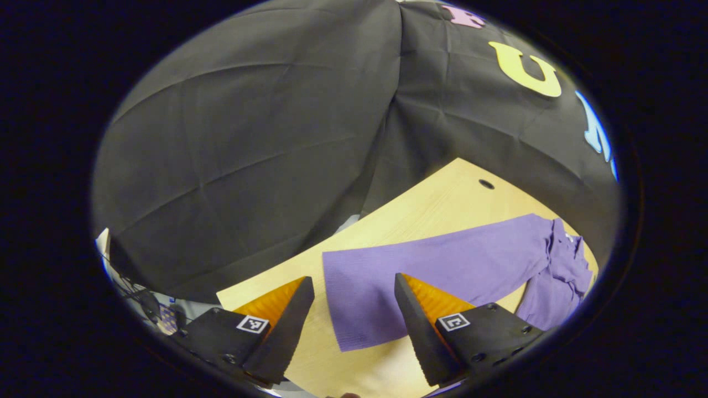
I want the one farther from the camera, the spot at pixel (x=279, y=187) or the table seen at (x=431, y=199).
A) the table seen at (x=431, y=199)
B) the spot at pixel (x=279, y=187)

B

Distance, the table seen at (x=431, y=199) to the spot at pixel (x=343, y=207)?
A) 363 mm
B) 672 mm

B

How much distance lies between the spot at pixel (x=464, y=250) and the spot at pixel (x=279, y=187), point to point?
A) 1186 mm
B) 656 mm
C) 2142 mm
D) 363 mm

B

